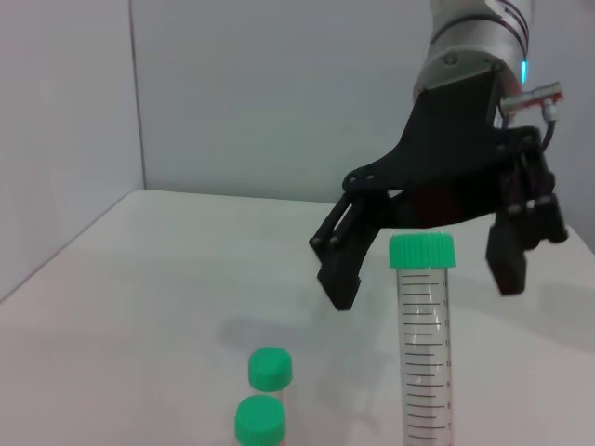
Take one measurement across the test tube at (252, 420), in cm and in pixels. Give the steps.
Actual size: about 2.0 cm
Edges: (234, 420), (284, 420)
Size in pixels = 284 - 234 = 50 px
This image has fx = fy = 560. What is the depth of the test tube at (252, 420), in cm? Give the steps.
Distance from the camera = focal length * actual size / size in pixels = 560 * 2.0 / 50 = 22.4 cm
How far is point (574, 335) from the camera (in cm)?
49.8
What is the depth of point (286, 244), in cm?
63.7
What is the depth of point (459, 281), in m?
0.58
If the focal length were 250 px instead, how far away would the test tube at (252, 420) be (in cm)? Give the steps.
Distance from the camera = focal length * actual size / size in pixels = 250 * 2.0 / 50 = 10.0 cm
